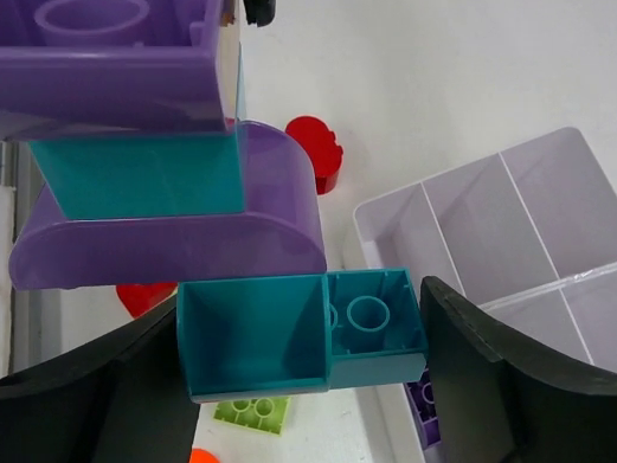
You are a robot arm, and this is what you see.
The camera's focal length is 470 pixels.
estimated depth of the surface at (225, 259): 91 millimetres
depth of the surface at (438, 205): 359 millimetres
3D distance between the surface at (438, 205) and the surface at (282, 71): 216 millimetres
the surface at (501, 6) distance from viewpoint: 534 millimetres
